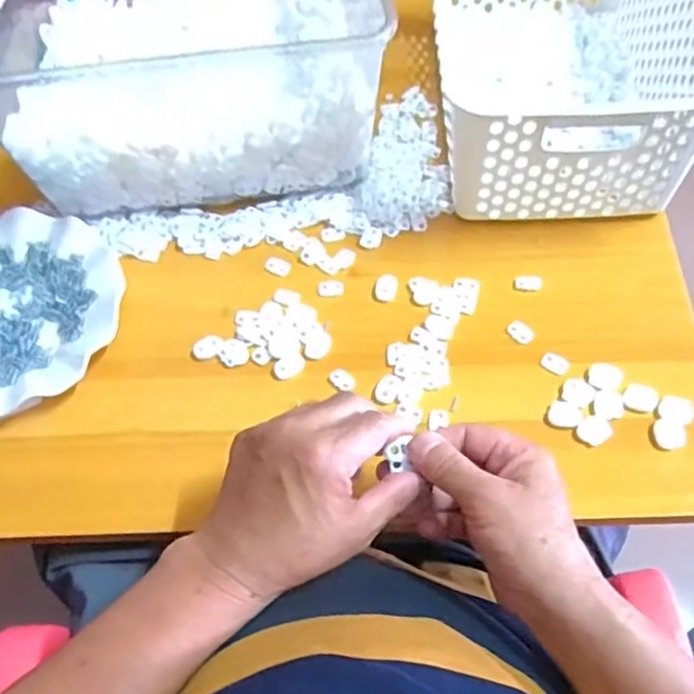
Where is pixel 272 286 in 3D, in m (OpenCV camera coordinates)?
(-0.057, -0.042, 0.545)

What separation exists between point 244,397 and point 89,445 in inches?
4.60

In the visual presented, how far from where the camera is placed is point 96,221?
58.0 centimetres

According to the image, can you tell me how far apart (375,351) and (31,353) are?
25.1 cm

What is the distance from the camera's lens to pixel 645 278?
1.735 feet

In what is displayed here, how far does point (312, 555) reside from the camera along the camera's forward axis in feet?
1.121

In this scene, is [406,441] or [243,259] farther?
[243,259]

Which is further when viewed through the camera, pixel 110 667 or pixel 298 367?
pixel 298 367

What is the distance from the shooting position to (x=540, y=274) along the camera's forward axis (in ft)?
1.773

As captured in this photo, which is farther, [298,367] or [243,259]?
[243,259]

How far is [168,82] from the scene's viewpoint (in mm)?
575

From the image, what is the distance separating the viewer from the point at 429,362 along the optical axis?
1.626 ft

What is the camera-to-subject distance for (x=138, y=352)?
1.720 feet

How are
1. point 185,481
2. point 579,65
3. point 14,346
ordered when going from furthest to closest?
1. point 579,65
2. point 14,346
3. point 185,481

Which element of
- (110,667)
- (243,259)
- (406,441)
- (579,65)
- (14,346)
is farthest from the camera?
(579,65)

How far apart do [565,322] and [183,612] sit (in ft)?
1.129

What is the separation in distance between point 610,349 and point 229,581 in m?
0.323

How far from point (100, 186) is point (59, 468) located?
0.747ft

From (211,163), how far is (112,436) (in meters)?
0.222

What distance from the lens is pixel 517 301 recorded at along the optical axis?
0.525 metres

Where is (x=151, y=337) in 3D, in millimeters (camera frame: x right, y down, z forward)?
(-149, -3, 531)

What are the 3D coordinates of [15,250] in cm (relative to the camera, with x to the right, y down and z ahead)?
(-26.1, -7.0, 56.9)

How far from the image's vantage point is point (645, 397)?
18.34 inches
